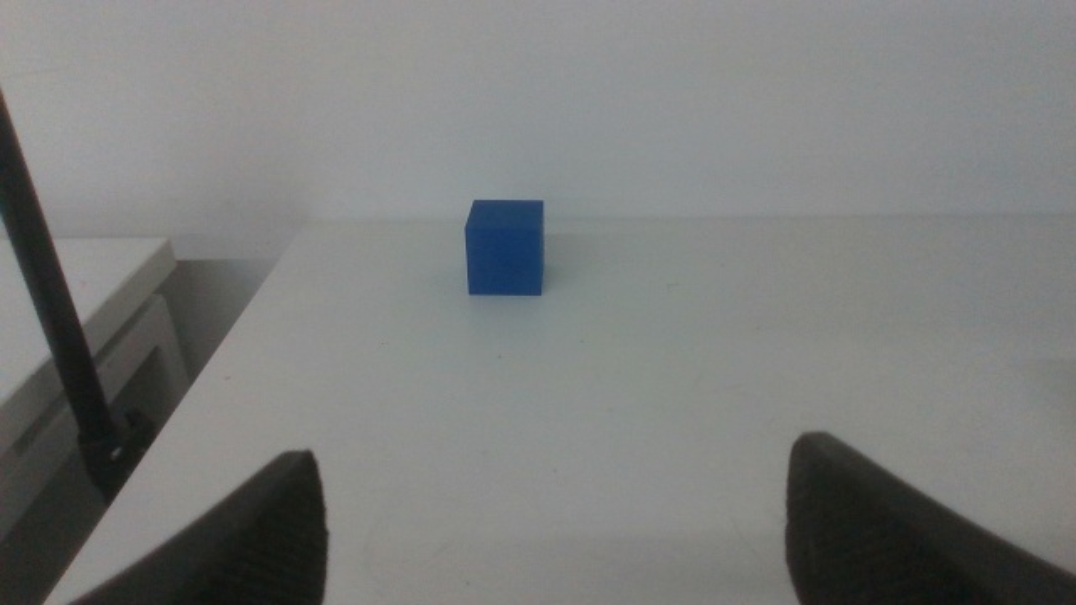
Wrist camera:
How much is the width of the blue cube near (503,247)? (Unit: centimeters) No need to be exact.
5

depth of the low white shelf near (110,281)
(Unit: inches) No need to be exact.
22

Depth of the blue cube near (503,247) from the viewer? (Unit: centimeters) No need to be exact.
51

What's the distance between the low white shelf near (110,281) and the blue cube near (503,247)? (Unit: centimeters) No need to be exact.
29

